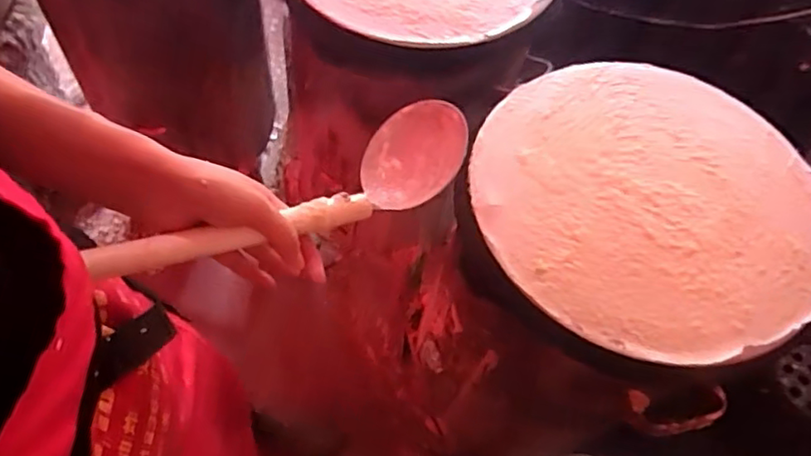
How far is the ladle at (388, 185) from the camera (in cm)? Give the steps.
Opposite edges: (95, 279), (464, 114)
Real size ≈ 29.3 cm
Size in the image = √((464 - 95)² + (279 - 114)²) = 404 px
Focal length ≈ 600 px
Distance = focal length × real size / size in the image = 600 × 29.3 / 404 = 43.5 cm
